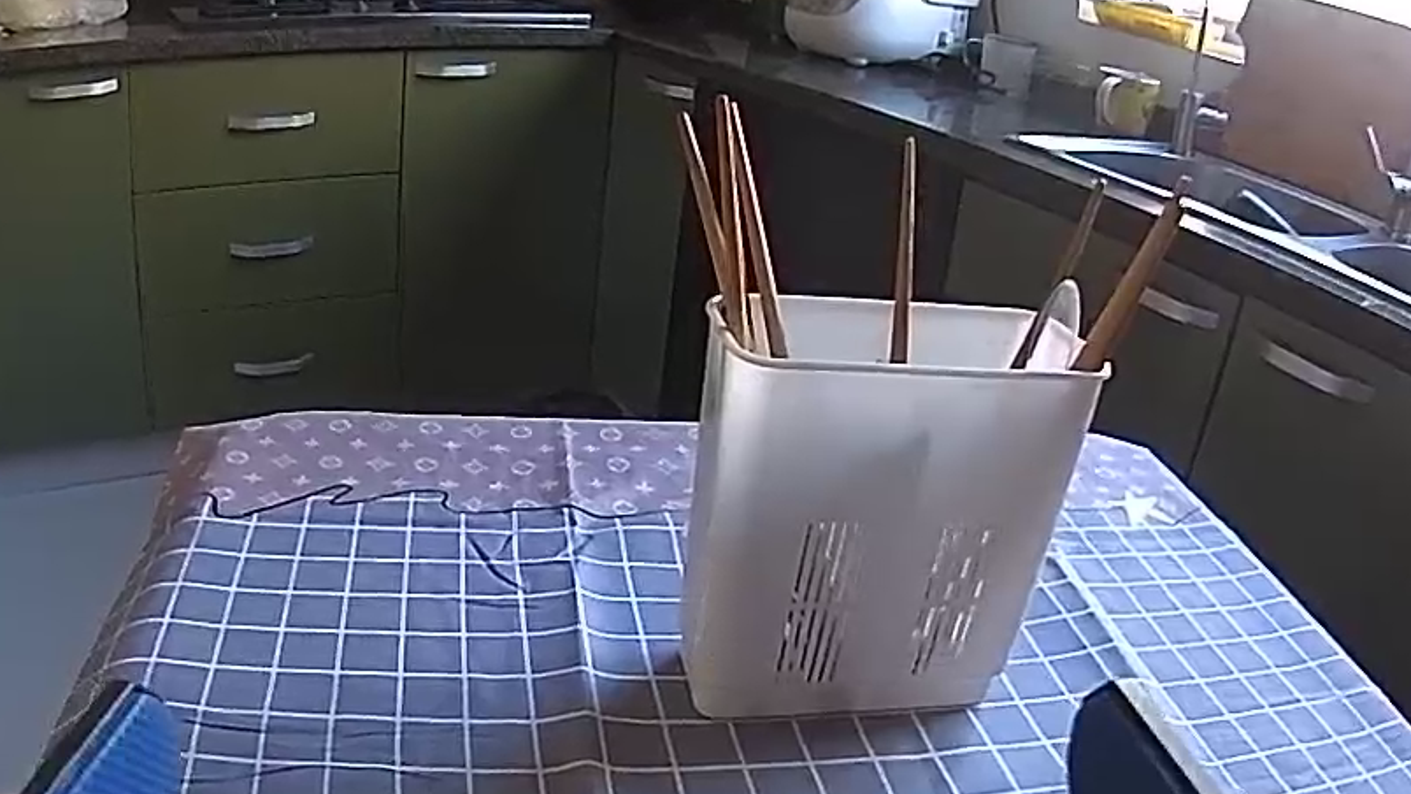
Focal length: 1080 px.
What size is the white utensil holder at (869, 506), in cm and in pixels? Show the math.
True span ~ 16.7 cm
Opposite edges: (886, 302), (901, 710)
Span in the image = sqrt((901 - 886)**2 + (710 - 302)**2) = 408 px
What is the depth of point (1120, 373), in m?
1.06
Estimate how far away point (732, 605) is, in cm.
39.1
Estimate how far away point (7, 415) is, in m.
1.68
